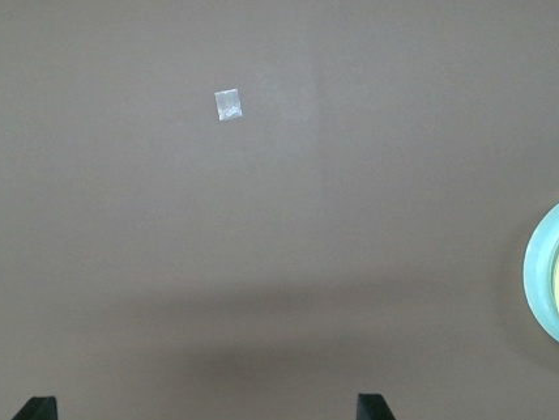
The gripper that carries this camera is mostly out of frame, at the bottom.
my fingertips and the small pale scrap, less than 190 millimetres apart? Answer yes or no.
no
